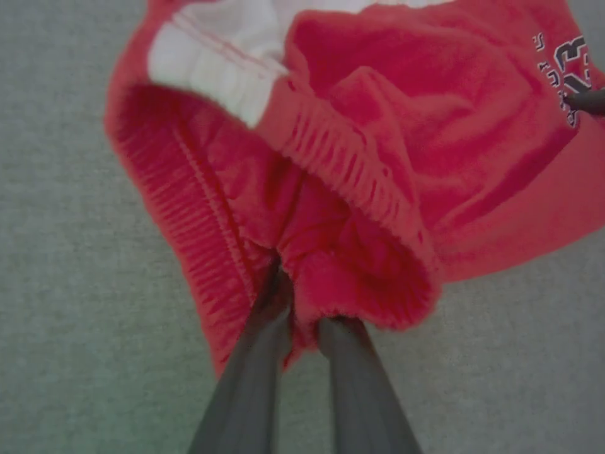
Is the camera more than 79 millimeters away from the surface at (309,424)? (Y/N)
Y.
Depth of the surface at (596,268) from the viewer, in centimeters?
14.7 centimeters or so.
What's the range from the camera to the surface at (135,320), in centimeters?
It's about 9.6 centimeters away.
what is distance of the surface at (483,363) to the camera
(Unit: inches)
Looks like 4.8 inches.
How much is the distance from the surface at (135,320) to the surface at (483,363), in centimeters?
About 12.9 centimeters, straight-line.
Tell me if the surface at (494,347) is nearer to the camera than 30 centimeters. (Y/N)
Y.
